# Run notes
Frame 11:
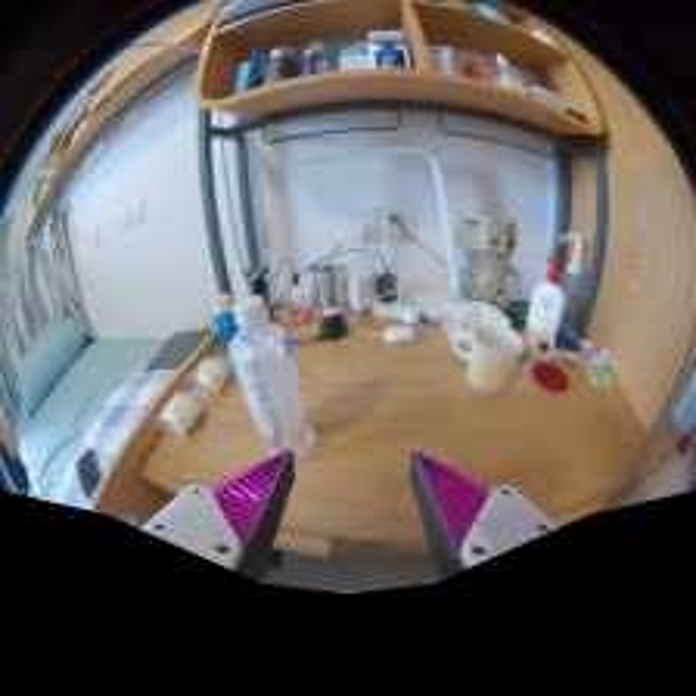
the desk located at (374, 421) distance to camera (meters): 0.374
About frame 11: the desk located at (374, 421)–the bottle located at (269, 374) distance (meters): 0.175
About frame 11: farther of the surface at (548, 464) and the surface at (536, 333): surface at (536, 333)
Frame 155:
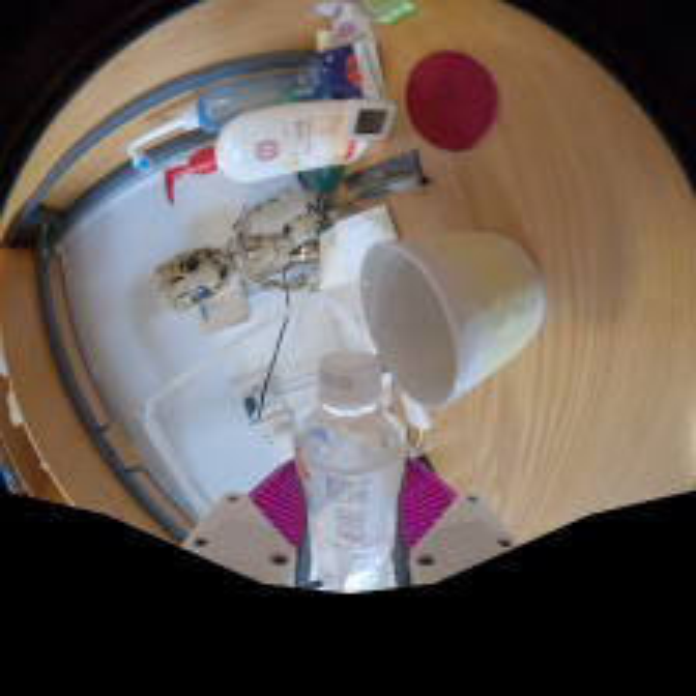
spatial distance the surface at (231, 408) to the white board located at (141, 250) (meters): 0.328
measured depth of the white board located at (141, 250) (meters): 0.327
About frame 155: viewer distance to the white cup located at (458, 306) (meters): 0.095
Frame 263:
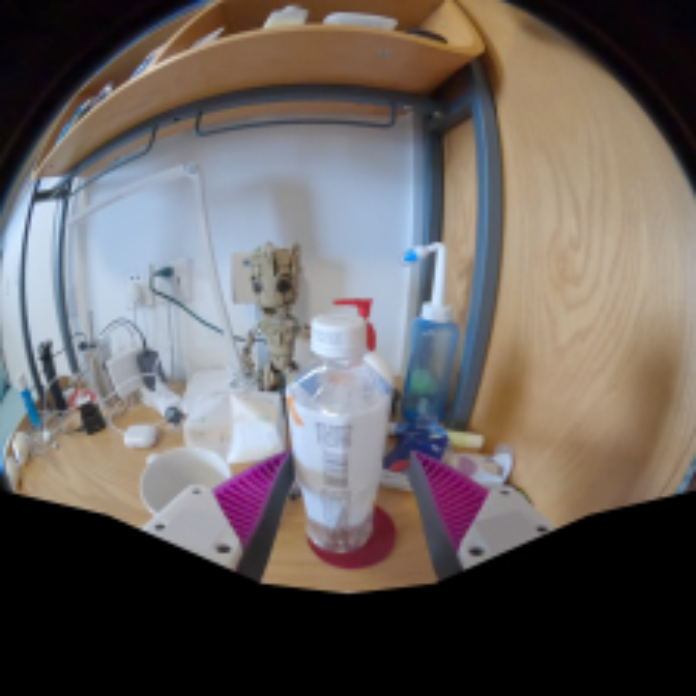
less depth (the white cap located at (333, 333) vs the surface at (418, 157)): white cap located at (333, 333)
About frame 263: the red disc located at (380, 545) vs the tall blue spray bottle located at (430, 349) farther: tall blue spray bottle
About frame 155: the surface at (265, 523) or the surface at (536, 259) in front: surface at (265, 523)
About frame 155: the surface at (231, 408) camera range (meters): 0.452
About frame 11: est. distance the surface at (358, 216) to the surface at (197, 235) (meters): 0.498
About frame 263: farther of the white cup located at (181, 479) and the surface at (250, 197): surface at (250, 197)
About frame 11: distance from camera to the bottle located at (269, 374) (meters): 0.269
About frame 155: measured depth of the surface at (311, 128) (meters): 0.171
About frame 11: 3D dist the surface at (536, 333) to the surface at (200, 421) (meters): 0.663
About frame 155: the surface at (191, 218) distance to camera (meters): 0.349
